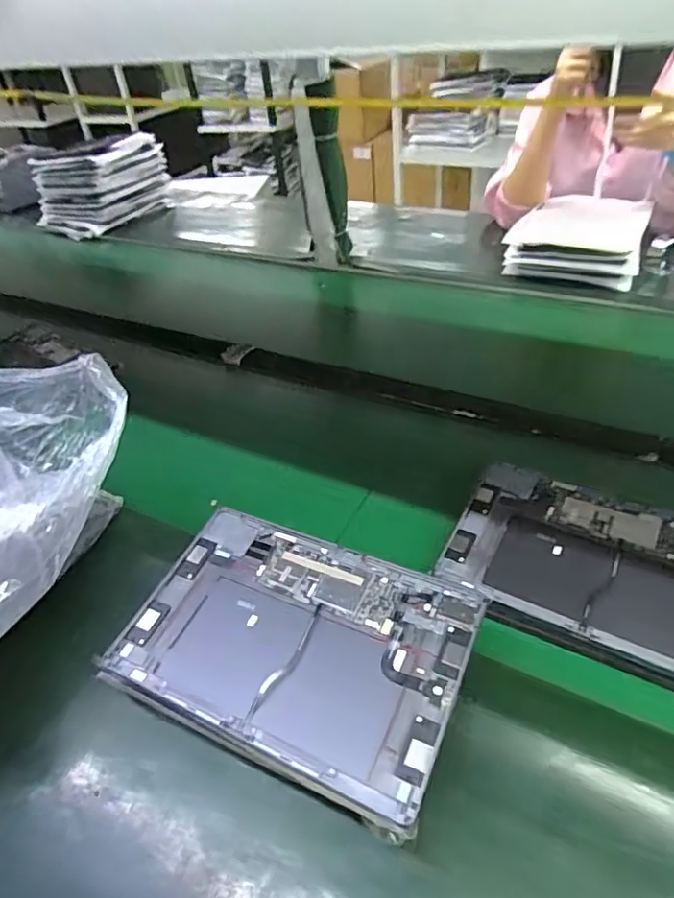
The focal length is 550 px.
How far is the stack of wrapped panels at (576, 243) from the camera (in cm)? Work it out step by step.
Edge pixels: (504, 235), (641, 254)
Physical span ~ 25.0 cm
Span in pixels = sqrt((641 - 504)**2 + (254 - 235)**2) = 138 px
Depth = focal length * physical span / span in pixels = 550 * 25.0 / 138 = 99.6 cm
